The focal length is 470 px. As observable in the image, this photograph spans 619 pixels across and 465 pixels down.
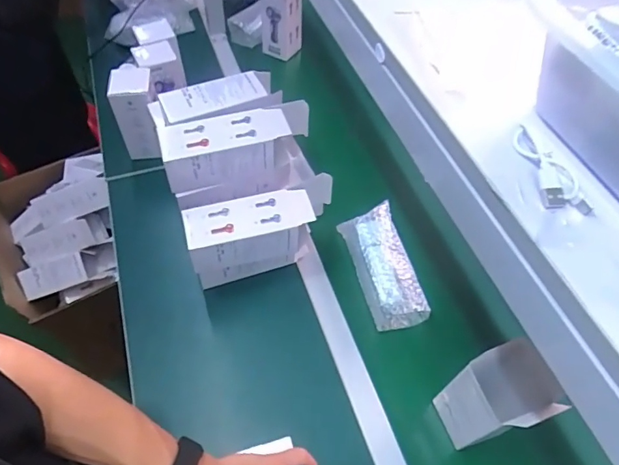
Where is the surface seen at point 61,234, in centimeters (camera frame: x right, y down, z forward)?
(-55.4, 0.4, 102.3)

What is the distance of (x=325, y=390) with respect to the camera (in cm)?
71.3

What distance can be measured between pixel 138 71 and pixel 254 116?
304 mm

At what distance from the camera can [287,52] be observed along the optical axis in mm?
1166

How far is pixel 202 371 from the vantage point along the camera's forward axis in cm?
72.3

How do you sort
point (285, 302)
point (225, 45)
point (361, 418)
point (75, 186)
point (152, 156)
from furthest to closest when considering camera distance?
point (225, 45) > point (75, 186) > point (152, 156) > point (285, 302) > point (361, 418)

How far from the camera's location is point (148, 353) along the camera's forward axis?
739mm

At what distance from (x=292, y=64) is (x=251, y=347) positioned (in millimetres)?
732

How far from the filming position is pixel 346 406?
69.5cm

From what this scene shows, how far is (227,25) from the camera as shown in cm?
116.2

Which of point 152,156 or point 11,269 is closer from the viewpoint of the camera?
point 152,156

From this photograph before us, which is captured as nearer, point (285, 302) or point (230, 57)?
point (285, 302)

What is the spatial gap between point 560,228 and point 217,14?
1.132 meters

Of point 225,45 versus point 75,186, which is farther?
point 225,45

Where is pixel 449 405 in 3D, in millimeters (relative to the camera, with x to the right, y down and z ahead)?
(187, 233, 654)

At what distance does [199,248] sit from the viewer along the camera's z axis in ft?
2.176

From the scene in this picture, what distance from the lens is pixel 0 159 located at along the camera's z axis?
171.4 cm

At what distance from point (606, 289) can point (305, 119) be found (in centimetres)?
55.8

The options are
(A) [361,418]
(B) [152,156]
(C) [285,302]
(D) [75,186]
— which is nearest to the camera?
(A) [361,418]

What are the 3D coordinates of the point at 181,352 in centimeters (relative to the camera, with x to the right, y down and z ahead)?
(-20.2, 18.8, 73.6)

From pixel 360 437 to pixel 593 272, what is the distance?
18.98 inches

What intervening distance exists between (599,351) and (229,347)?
57.0cm

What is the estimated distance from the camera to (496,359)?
24.03 inches
